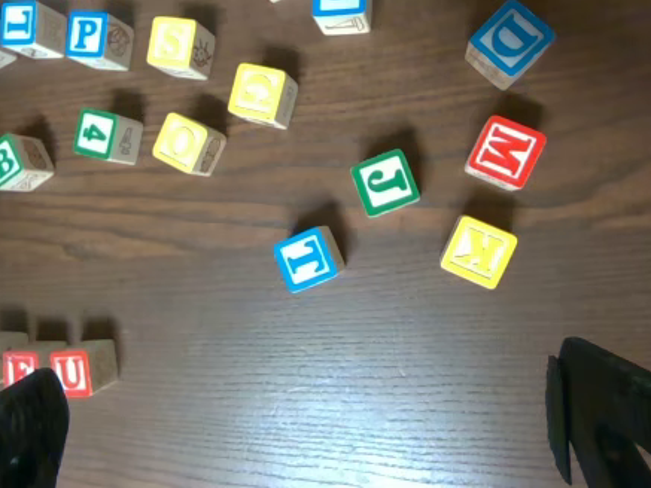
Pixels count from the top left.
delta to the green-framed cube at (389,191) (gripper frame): right 51 millimetres, then down 25 millimetres, then forward 174 millimetres
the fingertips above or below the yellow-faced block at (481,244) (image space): below
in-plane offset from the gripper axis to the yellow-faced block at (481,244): right 97 millimetres, then down 45 millimetres
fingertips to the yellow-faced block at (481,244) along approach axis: 151 millimetres
